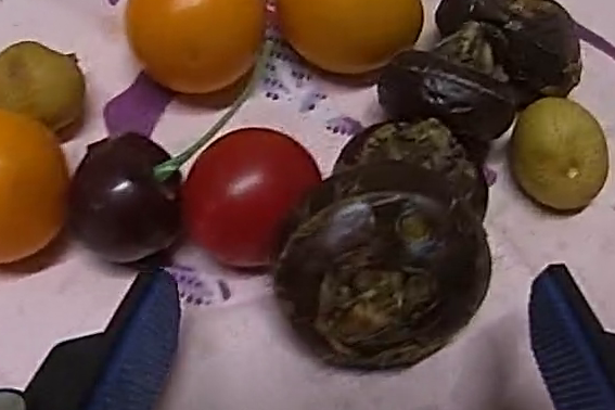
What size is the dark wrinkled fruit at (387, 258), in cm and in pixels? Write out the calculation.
True span ≈ 4.0 cm
Edge pixels: (307, 342), (451, 193)
Span in the image = sqrt((451 - 307)^2 + (342 - 193)^2) = 207 px
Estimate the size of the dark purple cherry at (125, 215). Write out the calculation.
True span ≈ 2.7 cm
Edge pixels: (125, 135), (125, 263)
Span in the image = 263 - 135 = 128 px
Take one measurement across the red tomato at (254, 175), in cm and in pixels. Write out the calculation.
True span ≈ 3.0 cm
Edge pixels: (209, 253), (280, 132)
Span in the image = sqrt((280 - 209)^2 + (253 - 132)^2) = 140 px
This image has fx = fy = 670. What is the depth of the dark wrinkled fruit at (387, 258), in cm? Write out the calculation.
Depth = focal length * true span / span in the image = 670 * 4.0 / 207 = 12.9 cm
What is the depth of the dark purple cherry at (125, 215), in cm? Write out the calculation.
Depth = focal length * true span / span in the image = 670 * 2.7 / 128 = 14.1 cm
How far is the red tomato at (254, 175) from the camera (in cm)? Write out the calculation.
Depth = focal length * true span / span in the image = 670 * 3.0 / 140 = 14.4 cm
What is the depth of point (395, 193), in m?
0.121
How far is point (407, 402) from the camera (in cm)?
13.1
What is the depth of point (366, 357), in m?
0.125
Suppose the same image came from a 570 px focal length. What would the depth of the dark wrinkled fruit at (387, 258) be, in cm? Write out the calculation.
Depth = focal length * true span / span in the image = 570 * 4.0 / 207 = 11.0 cm
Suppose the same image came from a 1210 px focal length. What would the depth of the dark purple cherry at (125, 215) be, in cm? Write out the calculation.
Depth = focal length * true span / span in the image = 1210 * 2.7 / 128 = 25.5 cm
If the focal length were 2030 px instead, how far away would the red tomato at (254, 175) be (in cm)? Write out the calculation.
Depth = focal length * true span / span in the image = 2030 * 3.0 / 140 = 43.5 cm
